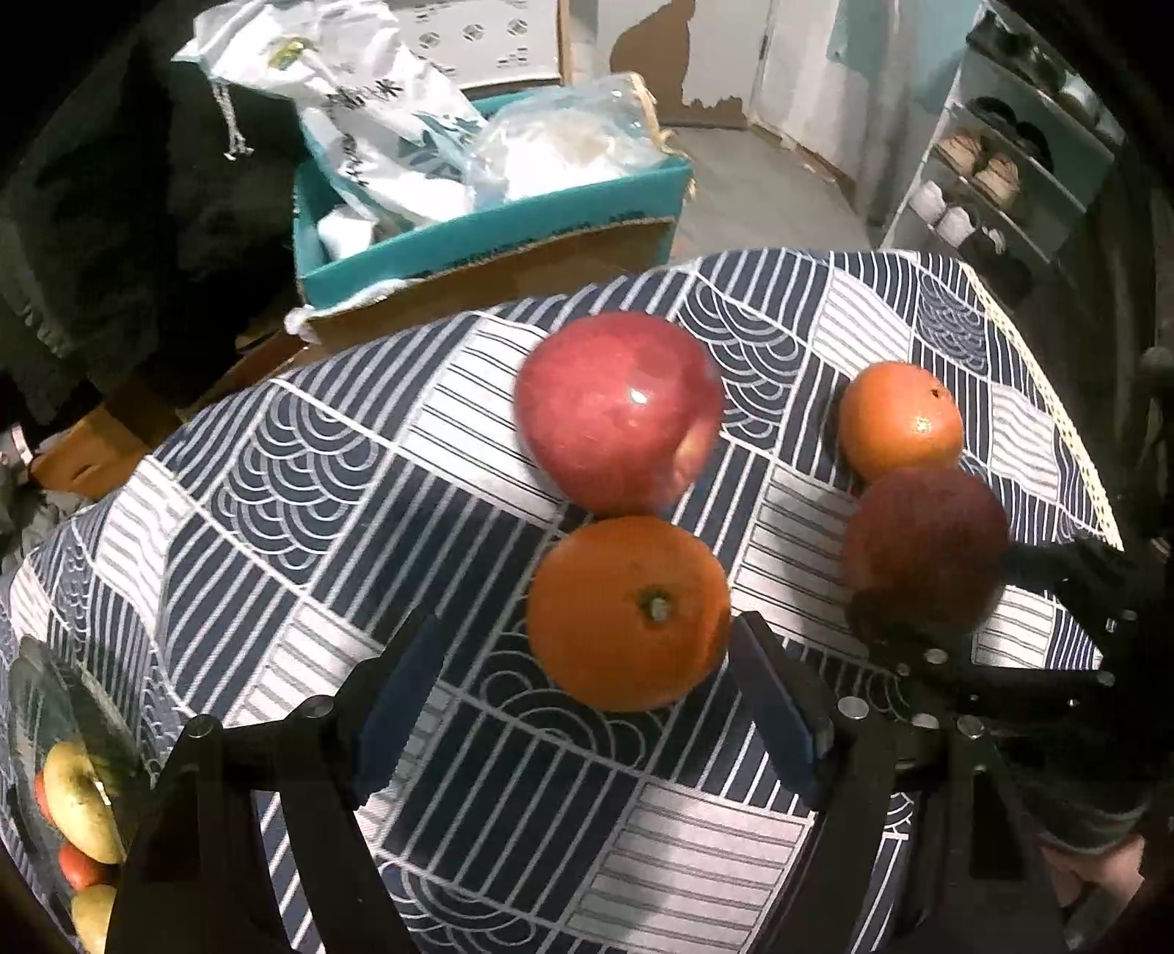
Input: To get to the shiny red apple at (617, 412), does the teal cardboard box at (478, 235) need to travel up or down in the frame?
Output: down
Input: Which direction, right or left, gets the shiny red apple at (617, 412) over to the dark red apple at (925, 558)?
Output: right
Input: Is the deep orange at (628, 613) thinner than 0.08 m in width? Write 1 for yes and 0 for no.
Output: 1
Input: If the robot picked up the deep orange at (628, 613) and set it down at the teal cardboard box at (478, 235), would the object move farther from the camera or closer to the camera?
Output: farther
Input: The teal cardboard box at (478, 235) is the goal; which way does the shiny red apple at (617, 412) move relative to the camera: farther or closer?
Output: farther
Input: Tell me whether the dark red apple at (925, 558) is left or right of the teal cardboard box at (478, 235) in the image.
Output: right
